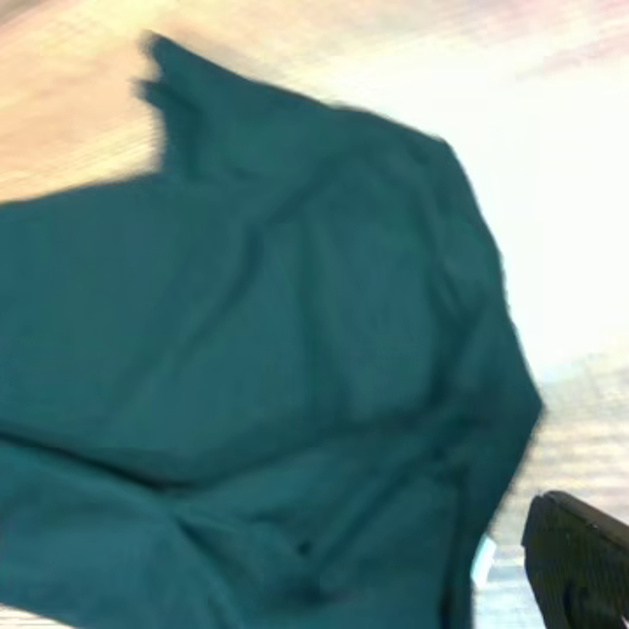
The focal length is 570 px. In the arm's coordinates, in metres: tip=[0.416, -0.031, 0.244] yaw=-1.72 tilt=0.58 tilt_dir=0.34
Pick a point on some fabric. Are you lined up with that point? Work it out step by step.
Fabric: at (187, 352)
Going straight down, the gripper lands at: (386, 404)
Offset right in the picture ≈ -0.129 m
Offset up in the picture ≈ 0.030 m
Picture right, in the arm's axes = (cos(yaw), sin(yaw)) = (cos(-1.72), sin(-1.72)) = (-0.149, -0.989)
Picture up, in the arm's axes = (-sin(yaw), cos(yaw)) = (0.989, -0.149)
Move = offset right × picture right + offset up × picture up = -0.129 × (-0.149, -0.989) + 0.030 × (0.989, -0.149) = (0.049, 0.123) m
Goal = tip + move = (0.416, -0.031) + (0.049, 0.123) = (0.465, 0.092) m
Length of the move = √(0.049² + 0.123²) = 0.132 m
Lined up (within 0.02 m)? 0.132 ≥ 0.02, so no
